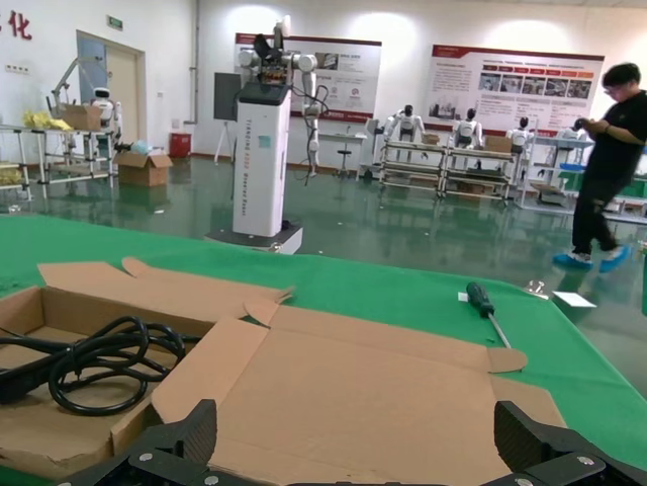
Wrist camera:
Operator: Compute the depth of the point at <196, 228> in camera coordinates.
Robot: 138.8 in
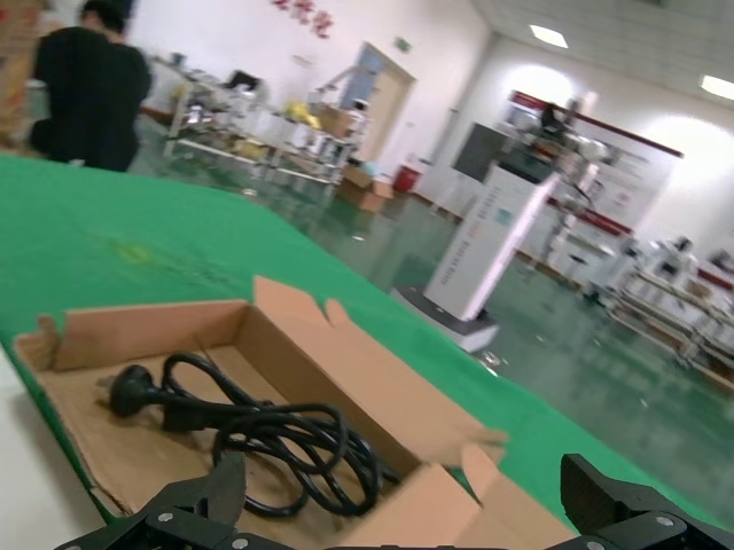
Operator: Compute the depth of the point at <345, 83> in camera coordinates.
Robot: 227.8 in
